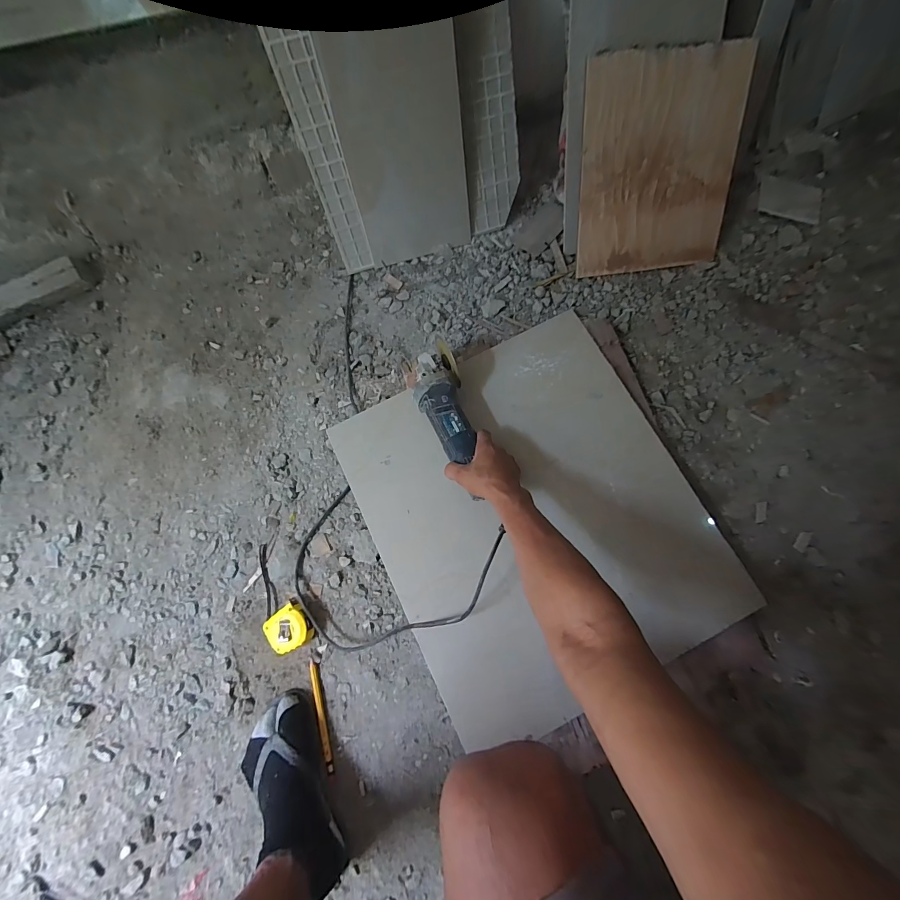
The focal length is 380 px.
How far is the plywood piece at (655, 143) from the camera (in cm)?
71.6
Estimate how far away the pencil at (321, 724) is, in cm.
59.9
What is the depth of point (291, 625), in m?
0.607
